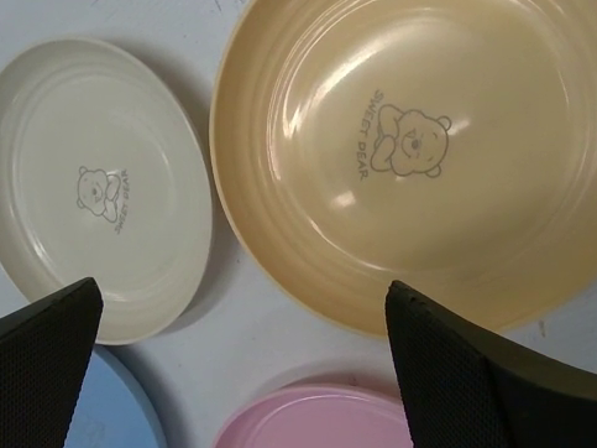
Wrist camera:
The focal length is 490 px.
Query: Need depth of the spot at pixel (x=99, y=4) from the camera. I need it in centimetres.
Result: 29.3
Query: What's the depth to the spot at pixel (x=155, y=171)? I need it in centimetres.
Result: 30.3
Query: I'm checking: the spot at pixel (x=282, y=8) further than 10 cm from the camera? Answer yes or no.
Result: yes
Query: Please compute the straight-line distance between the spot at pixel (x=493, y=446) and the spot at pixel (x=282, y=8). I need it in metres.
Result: 0.220
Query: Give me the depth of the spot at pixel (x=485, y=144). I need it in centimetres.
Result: 23.6
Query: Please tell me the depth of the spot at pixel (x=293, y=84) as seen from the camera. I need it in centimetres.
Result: 26.2
